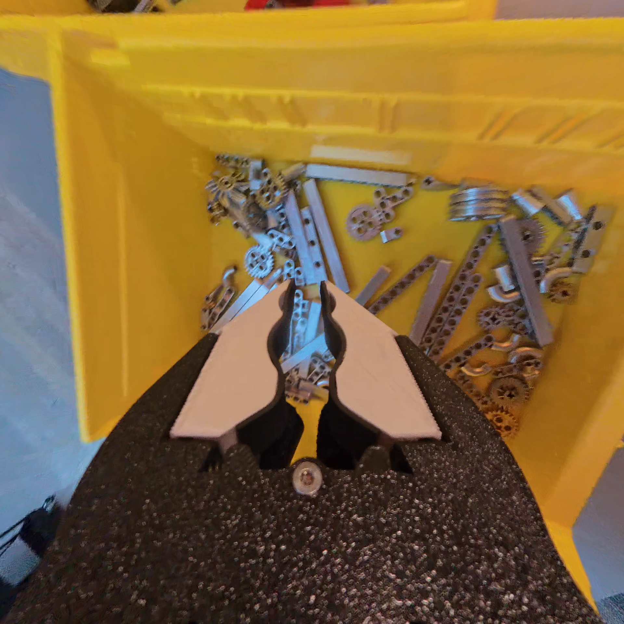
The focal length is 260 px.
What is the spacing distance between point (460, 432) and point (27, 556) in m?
2.752

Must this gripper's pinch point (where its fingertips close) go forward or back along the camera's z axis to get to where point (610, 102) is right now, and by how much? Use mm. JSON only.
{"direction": "back", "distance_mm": 64}

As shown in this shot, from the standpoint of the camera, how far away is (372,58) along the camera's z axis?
9.0 centimetres

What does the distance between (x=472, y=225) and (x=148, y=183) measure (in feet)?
0.678

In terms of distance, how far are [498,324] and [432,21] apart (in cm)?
16.1

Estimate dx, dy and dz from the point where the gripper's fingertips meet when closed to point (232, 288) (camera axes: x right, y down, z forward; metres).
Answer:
(-0.066, -0.005, 0.066)

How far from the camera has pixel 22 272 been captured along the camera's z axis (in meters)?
1.220

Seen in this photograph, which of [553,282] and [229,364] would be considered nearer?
[229,364]

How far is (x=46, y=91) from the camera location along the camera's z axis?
233 mm

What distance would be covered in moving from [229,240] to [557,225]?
225mm

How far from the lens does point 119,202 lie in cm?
14.9

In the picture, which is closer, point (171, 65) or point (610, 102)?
point (610, 102)

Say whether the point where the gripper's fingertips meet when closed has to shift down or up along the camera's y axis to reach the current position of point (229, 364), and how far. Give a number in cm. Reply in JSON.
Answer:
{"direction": "down", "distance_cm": 3.1}

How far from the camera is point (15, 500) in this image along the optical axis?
5.519 ft

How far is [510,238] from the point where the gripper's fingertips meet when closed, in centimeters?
12.3

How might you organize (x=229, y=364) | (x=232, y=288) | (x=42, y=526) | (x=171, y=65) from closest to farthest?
(x=229, y=364) < (x=171, y=65) < (x=232, y=288) < (x=42, y=526)

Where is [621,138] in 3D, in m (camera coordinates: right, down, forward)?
(0.121, -0.068, 0.102)

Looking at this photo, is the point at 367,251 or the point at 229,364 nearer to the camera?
the point at 229,364

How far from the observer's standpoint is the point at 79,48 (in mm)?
114

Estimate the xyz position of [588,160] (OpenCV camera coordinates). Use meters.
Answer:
(0.126, -0.070, 0.120)

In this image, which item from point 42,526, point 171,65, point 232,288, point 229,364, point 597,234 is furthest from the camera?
point 42,526

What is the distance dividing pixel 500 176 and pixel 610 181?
0.049 m

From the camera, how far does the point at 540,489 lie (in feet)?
0.526

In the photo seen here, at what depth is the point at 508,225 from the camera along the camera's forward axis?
15.6 cm

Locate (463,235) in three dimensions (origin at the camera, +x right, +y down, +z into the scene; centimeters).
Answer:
(10.0, -5.0, 17.2)

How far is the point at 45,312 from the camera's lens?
1.242 m

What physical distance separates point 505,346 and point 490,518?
0.156 metres
